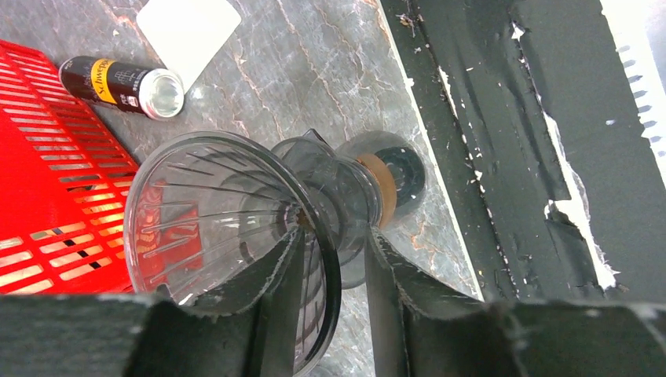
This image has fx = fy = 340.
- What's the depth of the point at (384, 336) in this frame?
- It's about 9.4 centimeters away.
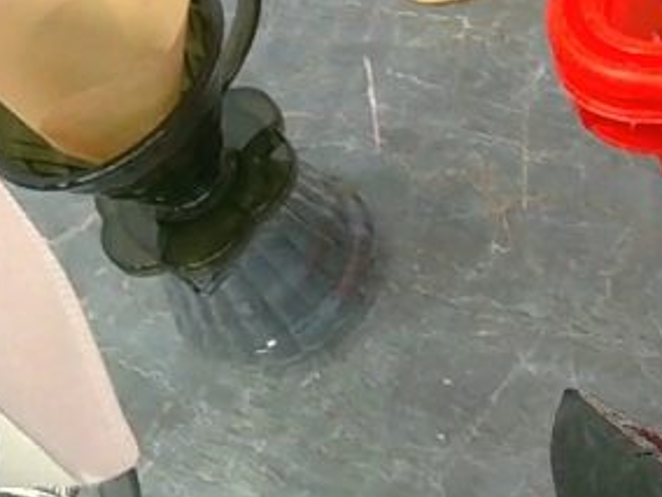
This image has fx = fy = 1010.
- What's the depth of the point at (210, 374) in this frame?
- It's about 50.2 centimeters away.
